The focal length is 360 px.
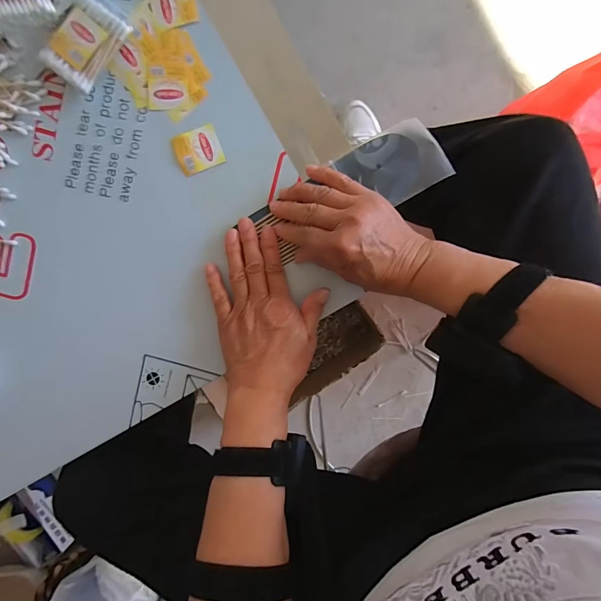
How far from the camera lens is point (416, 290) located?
1.003ft

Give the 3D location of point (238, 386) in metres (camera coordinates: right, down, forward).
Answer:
(-0.056, 0.078, 0.319)

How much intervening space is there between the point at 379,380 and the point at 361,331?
12.6 cm

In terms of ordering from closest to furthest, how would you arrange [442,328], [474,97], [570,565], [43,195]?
[570,565]
[442,328]
[43,195]
[474,97]

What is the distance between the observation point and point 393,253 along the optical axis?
0.30 metres

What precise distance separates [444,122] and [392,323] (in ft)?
1.44

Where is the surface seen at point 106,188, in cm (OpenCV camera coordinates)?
(-19.6, -11.3, 36.0)

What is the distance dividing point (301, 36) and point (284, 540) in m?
0.87

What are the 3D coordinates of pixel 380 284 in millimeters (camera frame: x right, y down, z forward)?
(68, -13, 310)

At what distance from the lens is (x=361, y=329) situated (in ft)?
2.65

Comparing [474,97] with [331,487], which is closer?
[331,487]

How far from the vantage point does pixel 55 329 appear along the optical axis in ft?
1.28

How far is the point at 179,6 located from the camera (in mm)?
346

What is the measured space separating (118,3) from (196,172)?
0.17m

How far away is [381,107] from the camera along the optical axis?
2.571 ft

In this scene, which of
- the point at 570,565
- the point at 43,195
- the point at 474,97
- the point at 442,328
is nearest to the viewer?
the point at 570,565

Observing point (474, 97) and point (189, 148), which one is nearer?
point (189, 148)

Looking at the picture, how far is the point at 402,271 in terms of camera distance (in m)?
0.30

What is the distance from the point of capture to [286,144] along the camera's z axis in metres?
0.35

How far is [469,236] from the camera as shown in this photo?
1.247 ft

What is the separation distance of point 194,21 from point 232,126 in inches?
4.09

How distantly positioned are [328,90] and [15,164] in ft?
2.03

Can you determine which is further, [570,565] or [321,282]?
[321,282]
